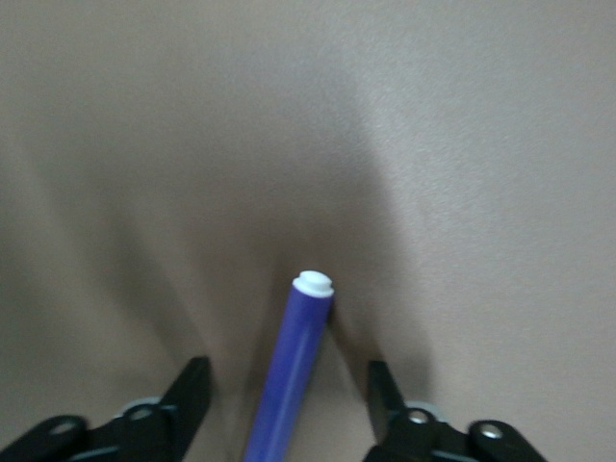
1. Estimate the sideways and vertical offset of the purple pen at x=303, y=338 from the gripper's line of sight. (in cm)
About 0.8 cm to the right and 3.1 cm up.
2. How far back from the lens is the purple pen (cm)?
Its depth is about 12.5 cm.
